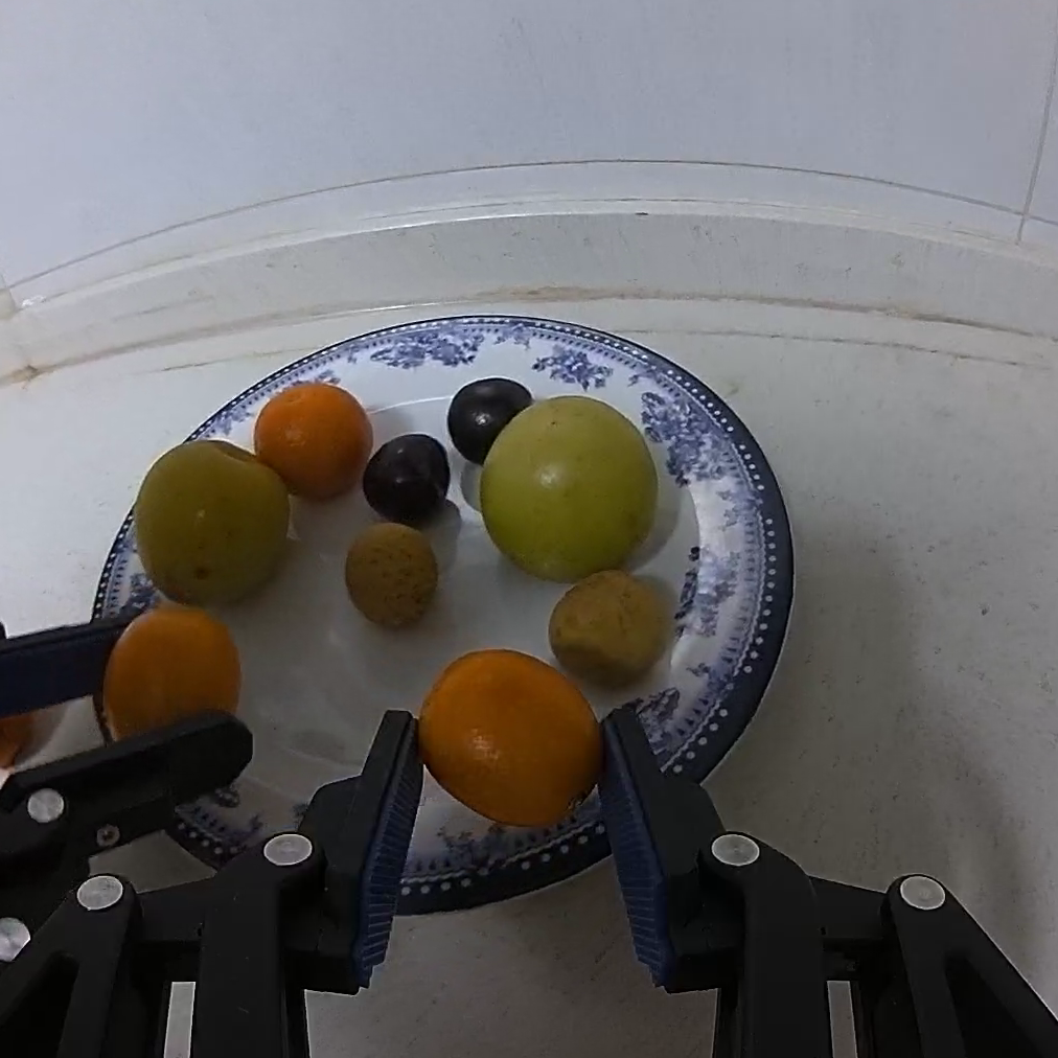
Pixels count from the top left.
Moving the orange at pixel (x=508, y=734) toward the plate at pixel (x=322, y=673): is that a move to the left or to the right in this view? Answer: left
Seen from the camera, does the plate at pixel (x=322, y=673) appear closer or farther than the orange at pixel (x=508, y=734)? Answer: farther
Is the orange at pixel (x=508, y=734) too wide to fit between gripper fingers opened all the way to 2 cm? Answer: yes
